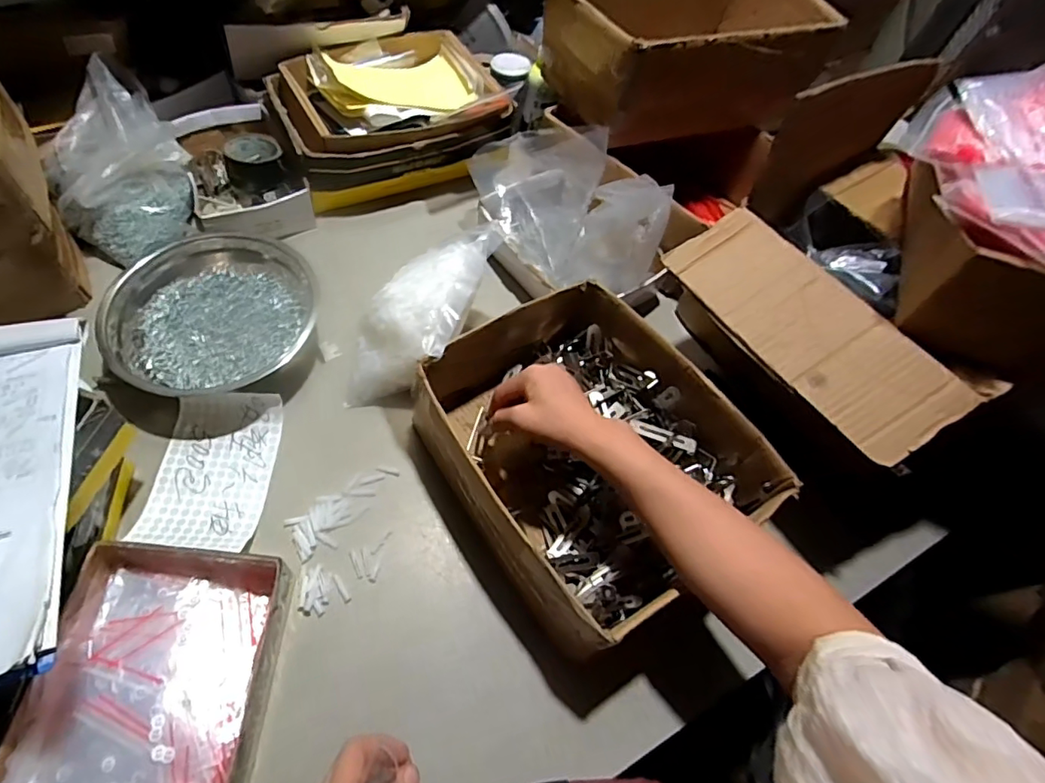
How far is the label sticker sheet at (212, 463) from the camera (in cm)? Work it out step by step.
Edge pixels: (123, 538), (280, 398)
Physical size ≈ 23.4 cm
Size in pixels = sqrt((280 - 123)^2 + (538 - 398)^2) = 210 px
Focal length ≈ 530 px
Depth = focal length * physical size / size in pixels = 530 * 23.4 / 210 = 59.1 cm
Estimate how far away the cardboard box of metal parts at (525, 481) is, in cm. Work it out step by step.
Edge pixels: (461, 335), (677, 599)
Physical size ≈ 36.7 cm
Size in pixels = sqrt((677 - 461)^2 + (599 - 335)^2) = 341 px
Depth = focal length * physical size / size in pixels = 530 * 36.7 / 341 = 57.0 cm
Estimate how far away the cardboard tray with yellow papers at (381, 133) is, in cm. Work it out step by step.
Edge pixels: (293, 150), (513, 94)
Physical size ≈ 36.0 cm
Size in pixels = sqrt((513 - 293)^2 + (150 - 94)^2) = 227 px
Depth = focal length * physical size / size in pixels = 530 * 36.0 / 227 = 84.1 cm
